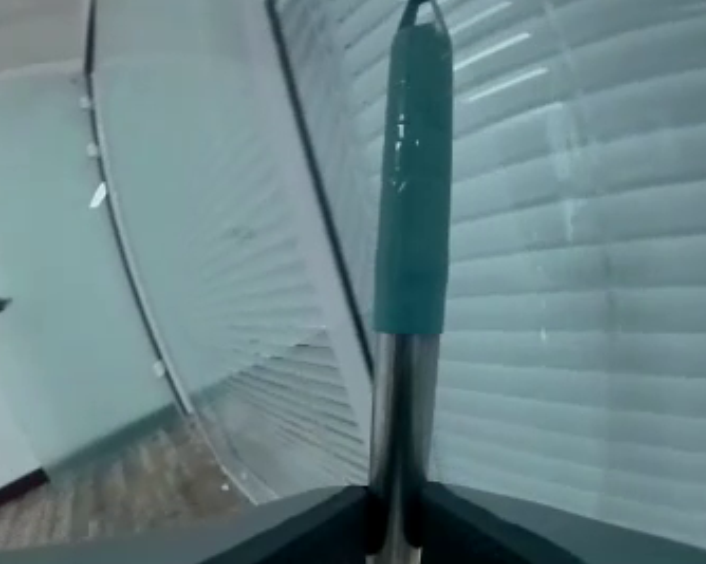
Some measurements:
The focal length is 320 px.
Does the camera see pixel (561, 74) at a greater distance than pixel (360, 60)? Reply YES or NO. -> NO.
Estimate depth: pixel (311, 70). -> 21.2 cm.
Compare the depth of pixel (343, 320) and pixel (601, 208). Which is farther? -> Pixel (343, 320).
